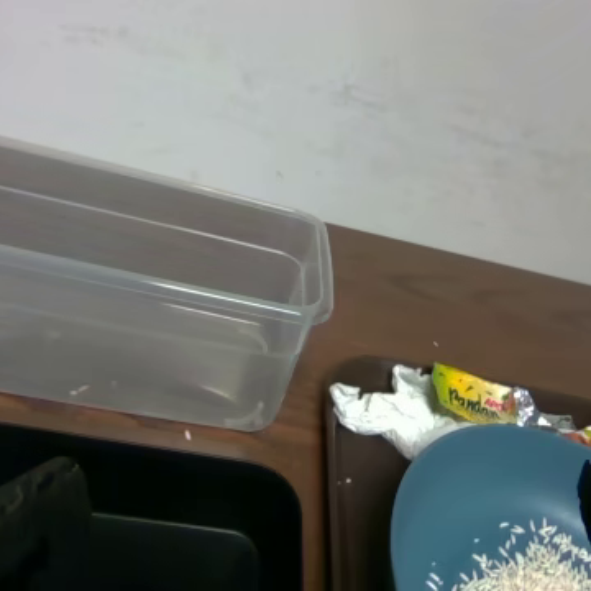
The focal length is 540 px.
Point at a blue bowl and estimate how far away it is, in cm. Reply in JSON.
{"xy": [494, 475], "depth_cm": 29.9}
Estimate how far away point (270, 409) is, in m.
0.317
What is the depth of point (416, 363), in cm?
40.7
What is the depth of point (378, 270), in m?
0.568
